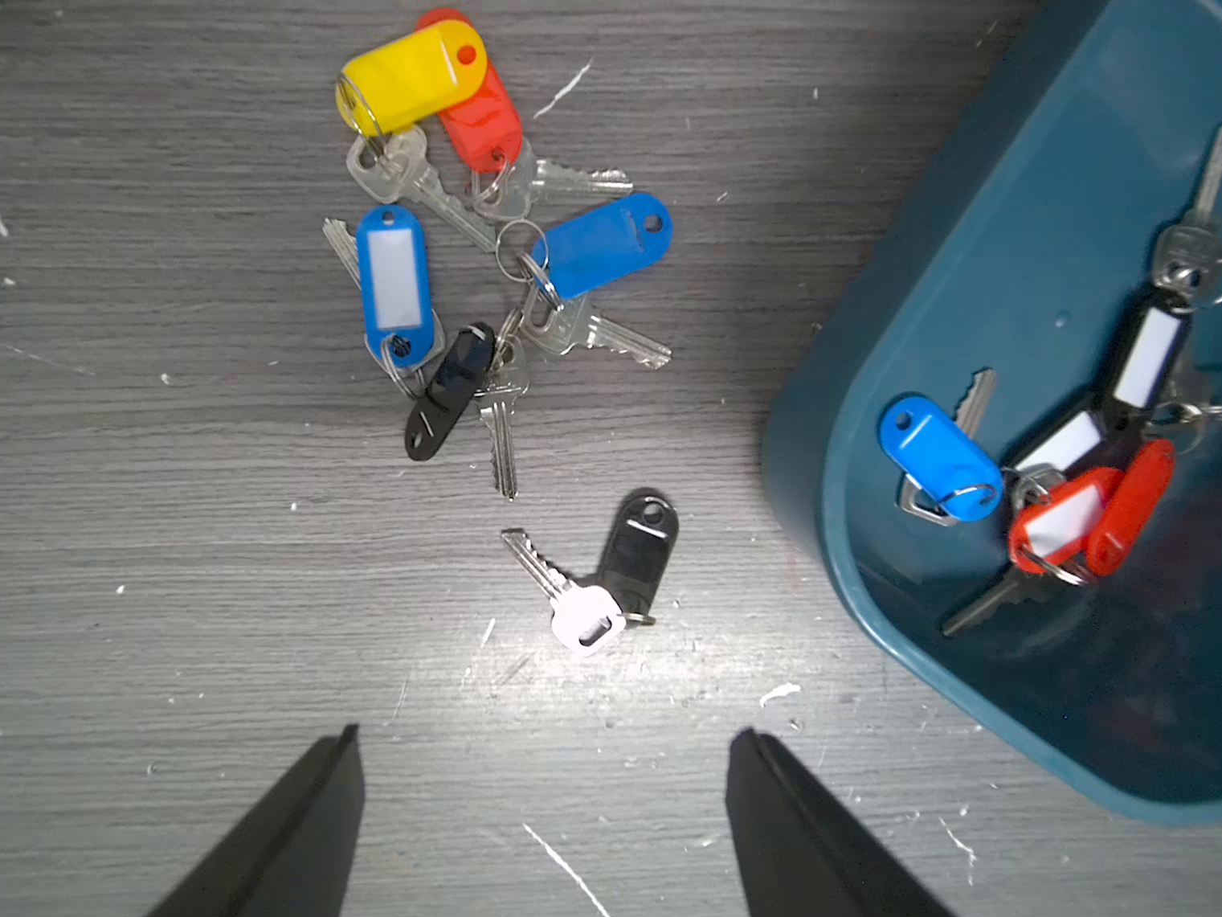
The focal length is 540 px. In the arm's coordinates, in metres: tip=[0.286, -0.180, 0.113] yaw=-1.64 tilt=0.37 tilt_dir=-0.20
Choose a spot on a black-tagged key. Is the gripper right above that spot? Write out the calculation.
Black-tagged key: pixel (639, 558)
Going straight down, the gripper lands at: (518, 585)
Offset right in the picture ≈ 0.043 m
Offset up in the picture ≈ 0.010 m
Picture right, in the arm's axes = (cos(yaw), sin(yaw)) = (cos(-1.64), sin(-1.64)) = (-0.069, -0.998)
Picture up, in the arm's axes = (-sin(yaw), cos(yaw)) = (0.998, -0.069)
Move = offset right × picture right + offset up × picture up = 0.043 × (-0.069, -0.998) + 0.010 × (0.998, -0.069) = (0.007, -0.044) m
Target = tip + move = (0.286, -0.180) + (0.007, -0.044) = (0.293, -0.224) m
Distance to move = √(0.007² + (-0.044)²) = 0.045 m
Lined up (within 0.02 m)? 0.045 ≥ 0.02, so no
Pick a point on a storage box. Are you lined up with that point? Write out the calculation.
Storage box: pixel (1085, 183)
Going straight down, the gripper lands at: (518, 585)
Offset right in the picture ≈ 0.192 m
Offset up in the picture ≈ 0.131 m
Picture right, in the arm's axes = (cos(yaw), sin(yaw)) = (cos(-1.64), sin(-1.64)) = (-0.069, -0.998)
Picture up, in the arm's axes = (-sin(yaw), cos(yaw)) = (0.998, -0.069)
Move = offset right × picture right + offset up × picture up = 0.192 × (-0.069, -0.998) + 0.131 × (0.998, -0.069) = (0.117, -0.201) m
Target = tip + move = (0.286, -0.180) + (0.117, -0.201) = (0.403, -0.381) m
Distance to move = √(0.117² + (-0.201)²) = 0.233 m
Lined up (within 0.02 m)? 0.233 ≥ 0.02, so no
